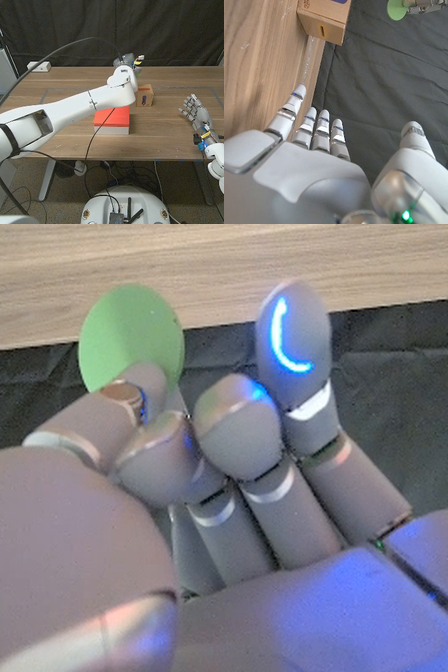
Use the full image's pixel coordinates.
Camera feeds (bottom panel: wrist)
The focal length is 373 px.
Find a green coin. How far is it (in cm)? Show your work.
Pixel: (130, 338)
Edges: (79, 337), (183, 337)
Apparent size = 183 − 79 = 104 px
Actual size ≈ 3.8 cm
Depth = focal length × actual size / apparent size = 373 × 3.8 / 104 = 13.6 cm
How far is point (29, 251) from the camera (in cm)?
36.7
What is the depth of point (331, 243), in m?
0.38
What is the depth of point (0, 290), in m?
0.43
